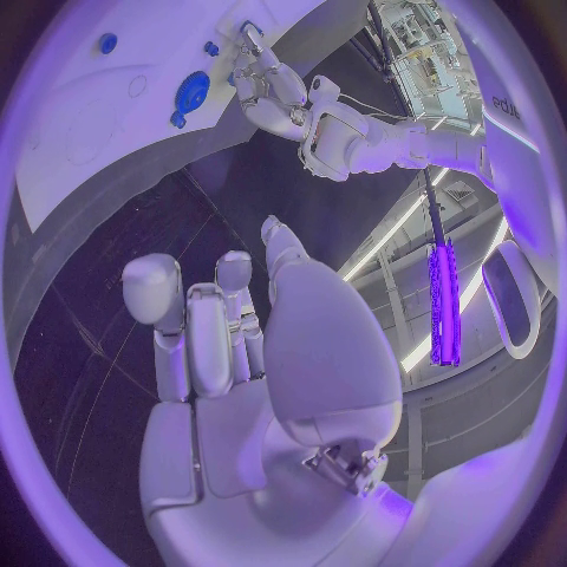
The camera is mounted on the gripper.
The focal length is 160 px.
shallower of the spot at (202, 171) and the spot at (415, 240):
the spot at (202, 171)
the spot at (178, 230) camera distance:
0.718 m
deeper of the spot at (344, 235) and the spot at (163, 208):
the spot at (344, 235)
farther from lens, the spot at (339, 212) or the spot at (161, 147):
the spot at (339, 212)
est. distance the spot at (339, 212) to the spot at (178, 230):
1.107 m
